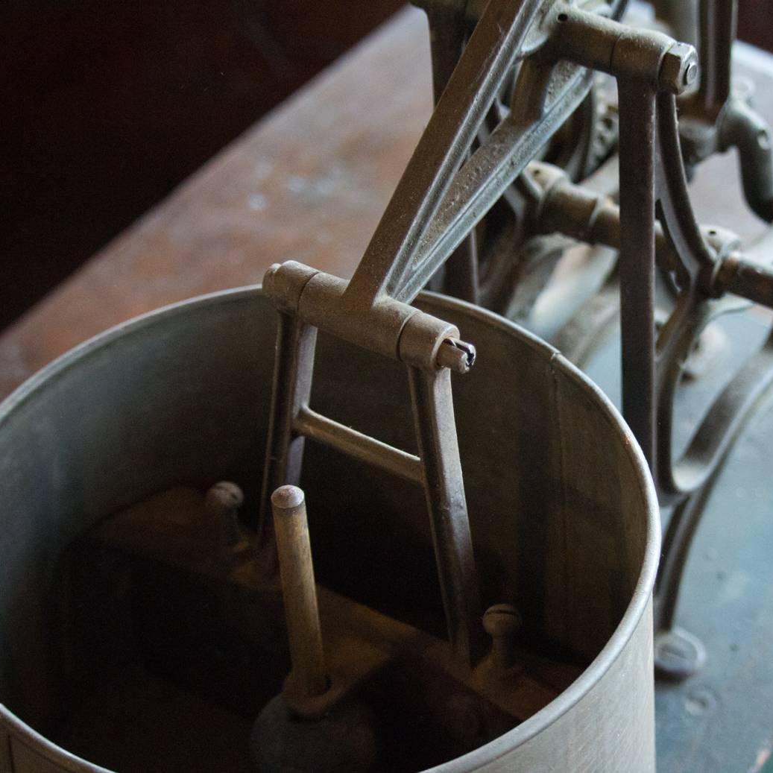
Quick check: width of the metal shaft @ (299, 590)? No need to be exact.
1cm
